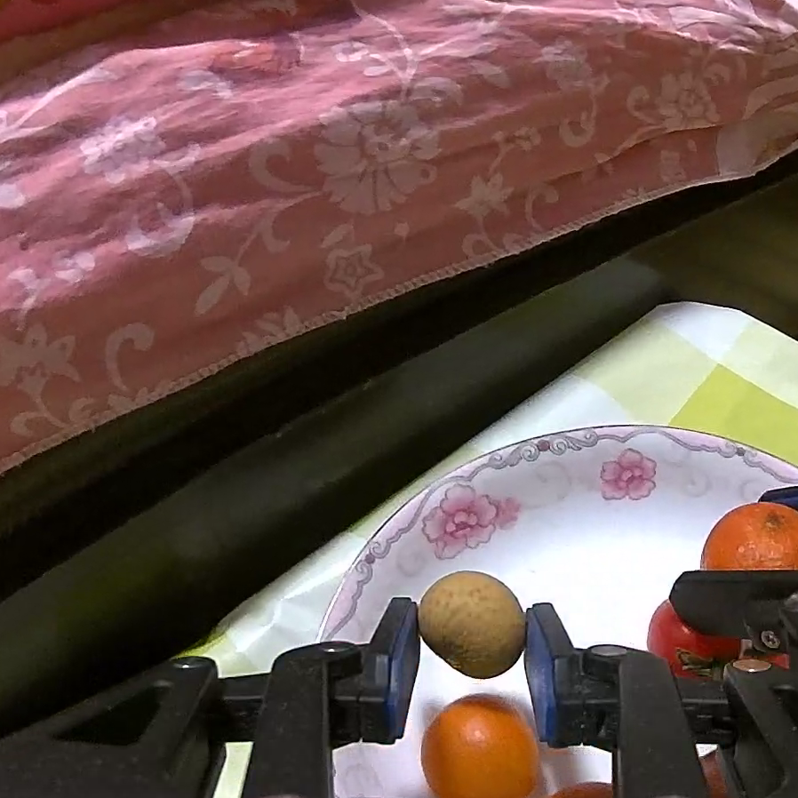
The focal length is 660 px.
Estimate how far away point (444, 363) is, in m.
0.233
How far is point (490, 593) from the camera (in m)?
0.145
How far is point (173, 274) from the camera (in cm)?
16.3
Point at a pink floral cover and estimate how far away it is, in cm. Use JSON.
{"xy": [203, 184], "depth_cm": 16.1}
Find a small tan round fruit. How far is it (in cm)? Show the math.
Position in the image: (472, 624)
Opposite edges: (433, 582), (515, 664)
Apparent span = sqrt((515 - 433)^2 + (664 - 582)^2) = 116 px
Physical span: about 2.6 cm
Distance = focal length * physical span / apparent span = 660 * 2.6 / 116 = 14.8 cm
